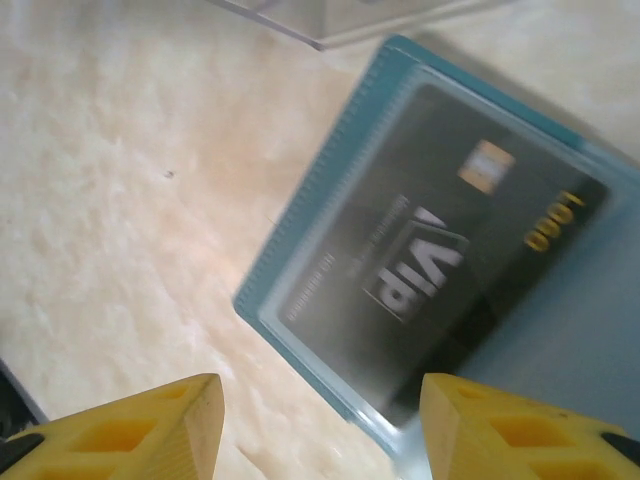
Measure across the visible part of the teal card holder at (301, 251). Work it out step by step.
Actual size ≈ 10.4 cm
Opposite edges: (387, 453), (572, 132)
Size in pixels = √((572 − 387)² + (453 − 132)²) = 370 px
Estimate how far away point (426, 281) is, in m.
0.108
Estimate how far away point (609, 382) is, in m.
0.087
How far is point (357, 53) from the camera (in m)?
0.129
